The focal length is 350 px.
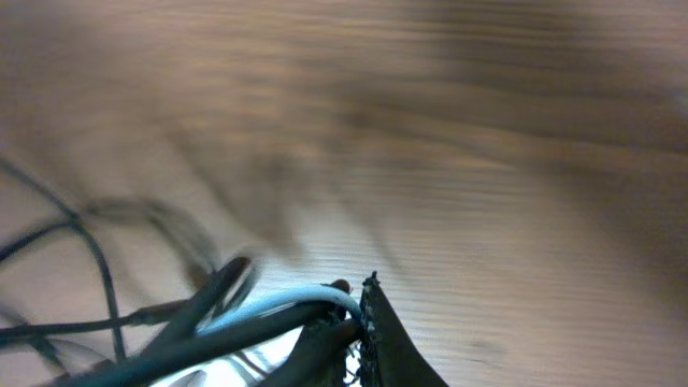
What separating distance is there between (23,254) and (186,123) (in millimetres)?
135

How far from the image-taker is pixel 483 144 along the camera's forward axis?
21.1 centimetres

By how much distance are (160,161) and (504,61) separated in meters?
0.224

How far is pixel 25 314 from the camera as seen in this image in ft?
0.719

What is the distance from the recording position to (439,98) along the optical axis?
0.214 metres

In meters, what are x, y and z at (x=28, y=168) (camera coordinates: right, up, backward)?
(-0.204, 0.015, -0.225)

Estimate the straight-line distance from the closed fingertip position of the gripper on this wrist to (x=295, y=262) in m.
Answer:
0.122

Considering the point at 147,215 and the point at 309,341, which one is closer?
the point at 309,341

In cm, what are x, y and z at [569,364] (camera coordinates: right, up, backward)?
(13.3, -10.1, -20.1)

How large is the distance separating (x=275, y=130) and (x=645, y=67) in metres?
0.229

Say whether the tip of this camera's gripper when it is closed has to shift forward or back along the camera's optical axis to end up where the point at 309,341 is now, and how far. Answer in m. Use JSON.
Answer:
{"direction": "back", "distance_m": 0.027}

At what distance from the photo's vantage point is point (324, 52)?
0.721ft

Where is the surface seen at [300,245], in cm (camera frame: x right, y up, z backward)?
(-2.5, -3.3, -21.3)

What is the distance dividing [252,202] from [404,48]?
13.5 cm

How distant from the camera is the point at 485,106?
0.213 metres

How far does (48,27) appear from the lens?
0.230 m

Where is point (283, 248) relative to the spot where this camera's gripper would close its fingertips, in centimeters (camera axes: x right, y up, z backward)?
(-3.5, 0.0, -11.9)

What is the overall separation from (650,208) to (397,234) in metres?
0.151

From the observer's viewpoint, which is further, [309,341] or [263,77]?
[263,77]

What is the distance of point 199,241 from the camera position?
217 millimetres

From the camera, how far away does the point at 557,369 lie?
0.202m

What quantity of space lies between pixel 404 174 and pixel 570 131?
103 mm

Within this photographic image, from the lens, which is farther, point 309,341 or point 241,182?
point 241,182

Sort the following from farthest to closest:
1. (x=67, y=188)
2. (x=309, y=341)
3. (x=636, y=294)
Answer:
(x=67, y=188)
(x=636, y=294)
(x=309, y=341)

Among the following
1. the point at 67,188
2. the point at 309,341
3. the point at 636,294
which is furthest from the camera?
the point at 67,188

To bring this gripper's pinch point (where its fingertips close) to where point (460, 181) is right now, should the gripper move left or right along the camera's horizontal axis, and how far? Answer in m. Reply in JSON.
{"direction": "right", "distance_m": 0.073}

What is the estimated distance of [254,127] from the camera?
21.9 cm
